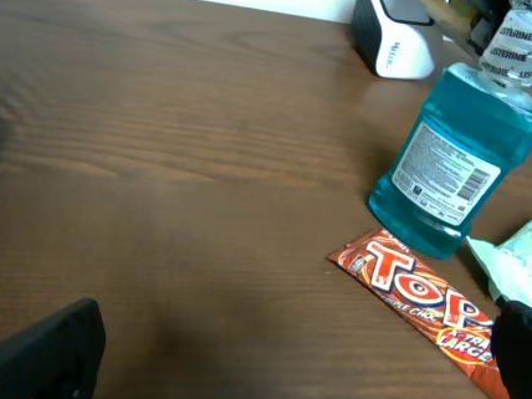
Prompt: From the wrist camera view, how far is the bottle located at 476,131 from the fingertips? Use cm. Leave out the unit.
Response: 19.3

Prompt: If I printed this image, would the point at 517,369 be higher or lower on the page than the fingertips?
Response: lower

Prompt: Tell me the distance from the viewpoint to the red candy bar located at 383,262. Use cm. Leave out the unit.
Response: 27.1

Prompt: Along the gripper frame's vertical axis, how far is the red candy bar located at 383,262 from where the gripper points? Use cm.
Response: 9.7 down

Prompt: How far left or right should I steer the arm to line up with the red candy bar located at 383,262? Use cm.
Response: 5.9 to the right

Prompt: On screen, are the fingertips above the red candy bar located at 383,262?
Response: no

